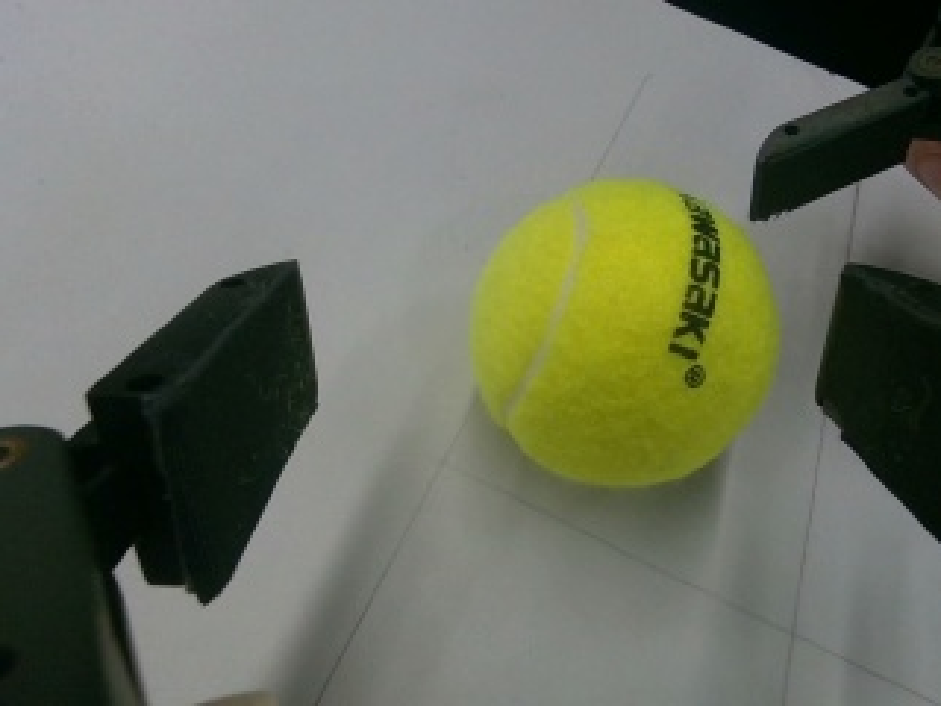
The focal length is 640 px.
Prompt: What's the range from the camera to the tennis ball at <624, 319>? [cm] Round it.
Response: 11 centimetres

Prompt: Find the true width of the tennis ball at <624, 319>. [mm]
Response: 61 millimetres

